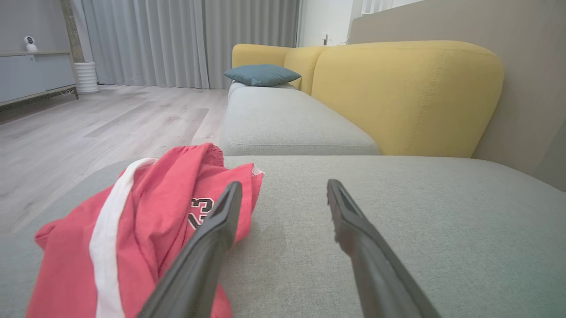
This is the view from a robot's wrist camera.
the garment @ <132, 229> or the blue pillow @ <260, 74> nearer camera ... The garment
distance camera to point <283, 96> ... 1.3 meters
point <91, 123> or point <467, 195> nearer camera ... Point <467, 195>
